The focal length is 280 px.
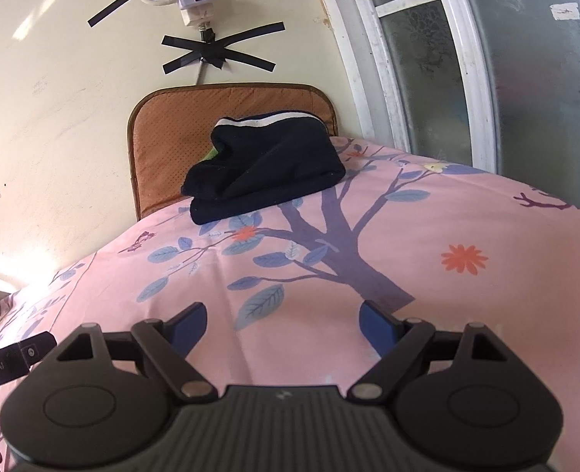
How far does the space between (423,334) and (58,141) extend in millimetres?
547

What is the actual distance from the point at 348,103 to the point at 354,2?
0.218 meters

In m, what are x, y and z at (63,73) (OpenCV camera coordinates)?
(-0.376, -0.274, 0.313)

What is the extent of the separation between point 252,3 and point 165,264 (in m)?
0.465

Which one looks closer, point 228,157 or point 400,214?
point 400,214

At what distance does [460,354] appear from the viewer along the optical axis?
0.066 metres

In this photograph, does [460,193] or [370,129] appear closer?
[460,193]

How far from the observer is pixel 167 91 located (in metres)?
0.395

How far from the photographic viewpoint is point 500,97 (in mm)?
266

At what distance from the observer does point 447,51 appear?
321mm

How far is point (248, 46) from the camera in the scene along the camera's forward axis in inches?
16.72

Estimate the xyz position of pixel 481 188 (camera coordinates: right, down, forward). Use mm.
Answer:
(183, -45, 229)

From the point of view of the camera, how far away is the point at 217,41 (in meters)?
0.398

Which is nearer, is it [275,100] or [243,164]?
[243,164]

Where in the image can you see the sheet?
(326,283)

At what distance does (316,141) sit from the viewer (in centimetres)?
32.2

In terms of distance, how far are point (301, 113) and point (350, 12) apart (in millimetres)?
260

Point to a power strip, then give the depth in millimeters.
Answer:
(196, 5), 320 millimeters

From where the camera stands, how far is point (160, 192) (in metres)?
0.446
